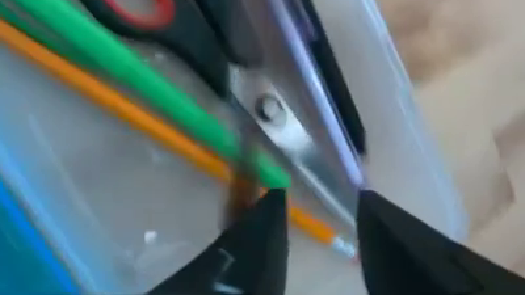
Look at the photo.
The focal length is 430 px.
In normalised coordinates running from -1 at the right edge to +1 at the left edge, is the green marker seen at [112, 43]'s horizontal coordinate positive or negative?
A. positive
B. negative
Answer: A.
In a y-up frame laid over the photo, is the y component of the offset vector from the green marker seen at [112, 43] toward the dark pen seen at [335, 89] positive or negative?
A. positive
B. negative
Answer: B.
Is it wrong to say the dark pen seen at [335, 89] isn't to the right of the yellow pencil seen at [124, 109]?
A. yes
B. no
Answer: A.
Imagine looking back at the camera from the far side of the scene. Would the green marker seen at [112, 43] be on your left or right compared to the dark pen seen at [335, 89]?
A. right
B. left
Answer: A.
